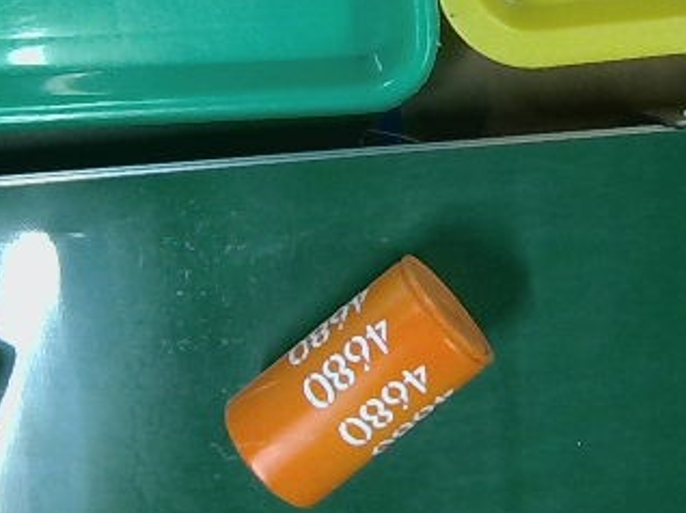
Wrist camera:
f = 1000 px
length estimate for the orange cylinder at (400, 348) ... 9 cm
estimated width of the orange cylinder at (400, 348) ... 5 cm
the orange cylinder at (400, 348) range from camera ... 33 cm
